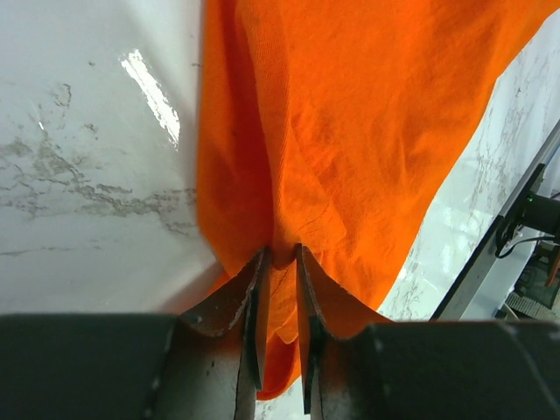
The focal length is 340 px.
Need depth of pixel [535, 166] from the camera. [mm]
Looks like 644 mm.
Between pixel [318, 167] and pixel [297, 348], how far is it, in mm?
Around 109 mm.
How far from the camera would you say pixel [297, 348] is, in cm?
It's about 20.4 cm away.
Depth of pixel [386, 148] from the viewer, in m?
That's 0.205 m.
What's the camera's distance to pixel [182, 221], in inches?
Roughly 5.5 in from the viewpoint.
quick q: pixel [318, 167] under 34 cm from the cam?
yes
